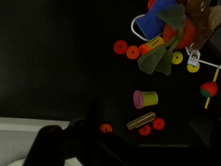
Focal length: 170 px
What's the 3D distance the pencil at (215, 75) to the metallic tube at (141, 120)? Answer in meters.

0.260 m.

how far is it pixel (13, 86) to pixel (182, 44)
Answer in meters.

0.443 m.

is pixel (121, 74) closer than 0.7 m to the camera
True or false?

True.

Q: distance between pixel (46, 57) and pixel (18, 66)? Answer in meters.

0.070 m.

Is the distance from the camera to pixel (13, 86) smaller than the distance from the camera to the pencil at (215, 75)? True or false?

True.

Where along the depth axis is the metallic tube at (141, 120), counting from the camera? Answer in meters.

0.485 m.

